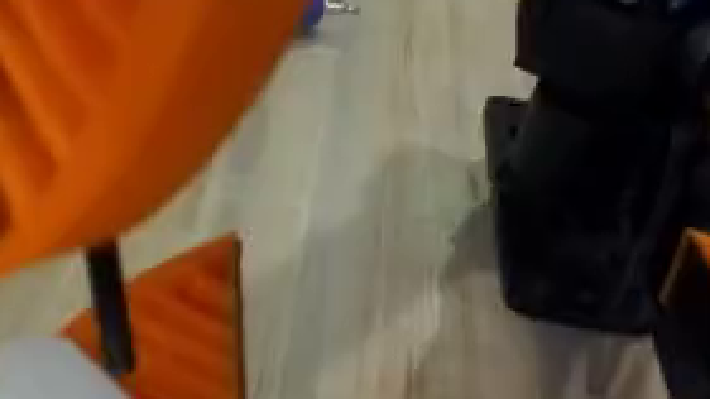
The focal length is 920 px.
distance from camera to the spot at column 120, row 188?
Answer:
9cm
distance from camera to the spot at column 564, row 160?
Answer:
48cm
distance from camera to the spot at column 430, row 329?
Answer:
42cm
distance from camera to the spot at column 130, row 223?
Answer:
9cm
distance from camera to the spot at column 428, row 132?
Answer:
56cm
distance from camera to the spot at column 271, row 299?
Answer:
41cm
